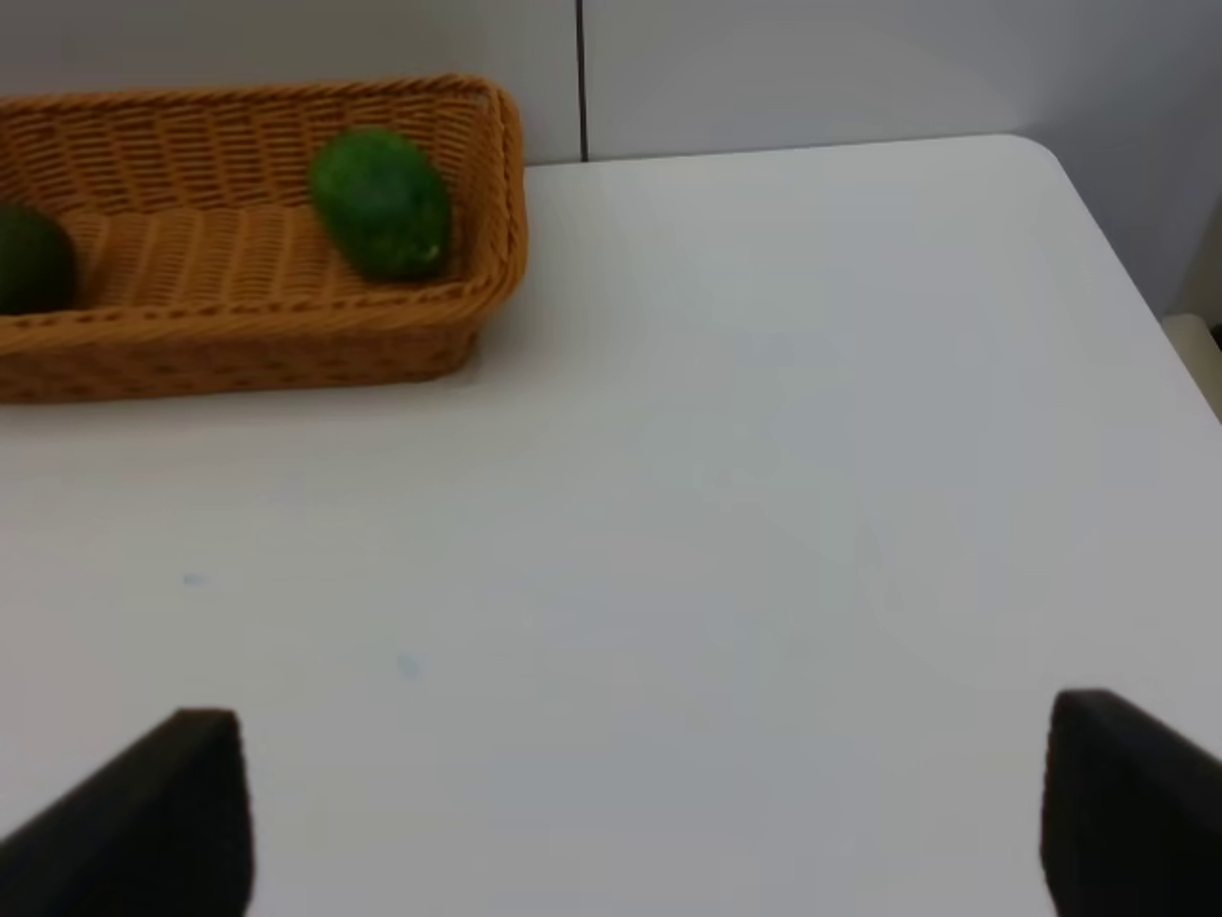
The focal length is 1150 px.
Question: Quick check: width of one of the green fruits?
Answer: 67 mm

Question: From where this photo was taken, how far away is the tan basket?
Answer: 514 mm

